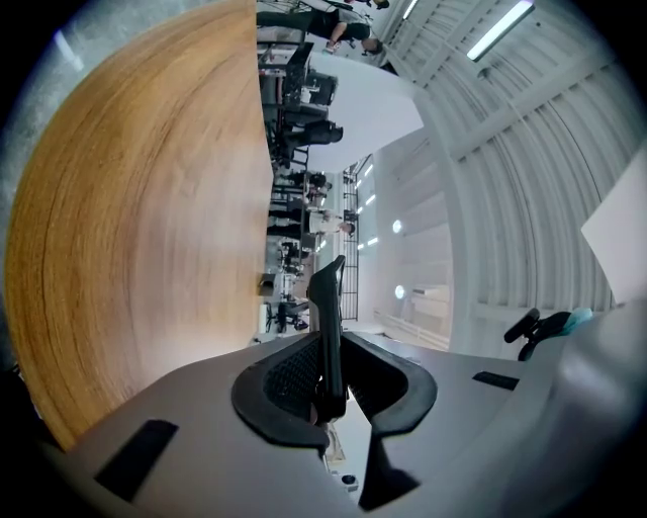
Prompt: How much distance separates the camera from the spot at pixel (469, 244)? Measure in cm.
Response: ~132.5 cm

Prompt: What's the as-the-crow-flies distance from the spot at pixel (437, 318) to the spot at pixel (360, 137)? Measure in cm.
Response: ~582.5 cm

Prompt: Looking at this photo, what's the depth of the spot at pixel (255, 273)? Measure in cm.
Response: ~73.5 cm

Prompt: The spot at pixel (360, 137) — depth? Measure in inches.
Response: ~131.2 in

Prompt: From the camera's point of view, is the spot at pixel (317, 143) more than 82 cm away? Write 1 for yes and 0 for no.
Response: 1

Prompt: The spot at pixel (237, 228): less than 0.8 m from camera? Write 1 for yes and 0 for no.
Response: 1

